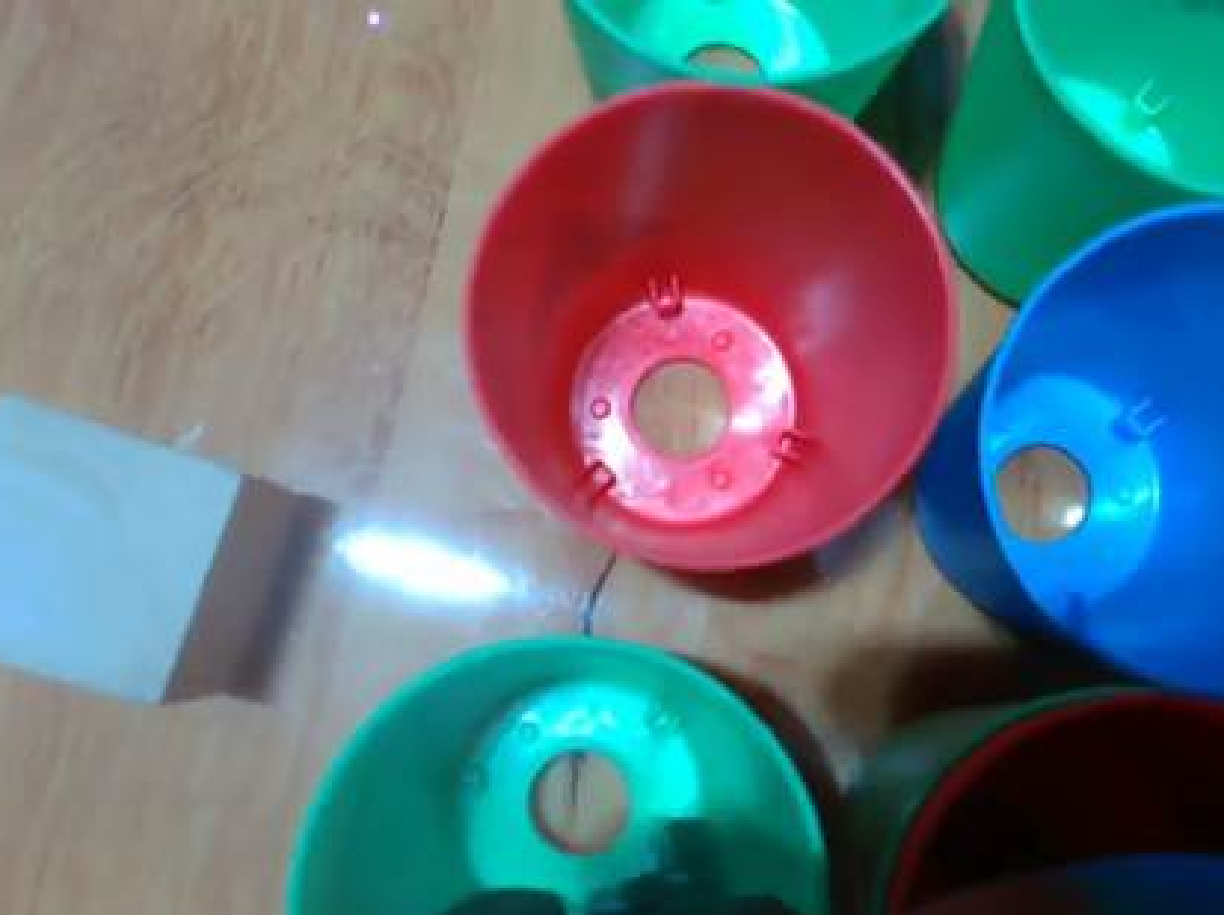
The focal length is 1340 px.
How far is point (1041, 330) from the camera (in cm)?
25.4
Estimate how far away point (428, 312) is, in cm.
30.1
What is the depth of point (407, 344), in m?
0.301
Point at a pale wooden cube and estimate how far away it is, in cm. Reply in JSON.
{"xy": [114, 543], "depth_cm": 24.6}
